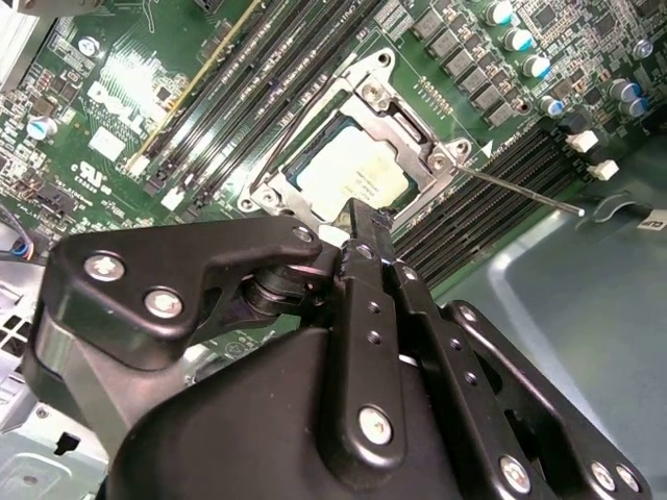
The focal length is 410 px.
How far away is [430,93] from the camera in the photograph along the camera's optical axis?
18.4 cm

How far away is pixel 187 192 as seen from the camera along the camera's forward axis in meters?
0.193

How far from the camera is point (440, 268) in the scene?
23.0cm

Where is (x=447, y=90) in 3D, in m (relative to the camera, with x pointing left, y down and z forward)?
(-0.052, -0.071, 0.184)

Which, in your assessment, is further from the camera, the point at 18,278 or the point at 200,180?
the point at 18,278

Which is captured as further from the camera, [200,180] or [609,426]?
[200,180]

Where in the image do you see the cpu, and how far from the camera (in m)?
(356, 172), 0.194 m

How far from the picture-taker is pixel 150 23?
16.7 centimetres

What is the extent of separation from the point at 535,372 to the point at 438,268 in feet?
0.415

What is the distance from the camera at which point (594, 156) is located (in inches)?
7.16

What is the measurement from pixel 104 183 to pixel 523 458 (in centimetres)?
20.8

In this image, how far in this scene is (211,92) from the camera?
179mm

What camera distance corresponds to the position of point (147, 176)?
18.6 cm

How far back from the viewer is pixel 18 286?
249 mm

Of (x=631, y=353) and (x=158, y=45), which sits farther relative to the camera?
(x=158, y=45)

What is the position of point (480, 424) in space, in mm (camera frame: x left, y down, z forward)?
(-26, 31, 72)

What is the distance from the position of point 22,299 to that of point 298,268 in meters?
0.235
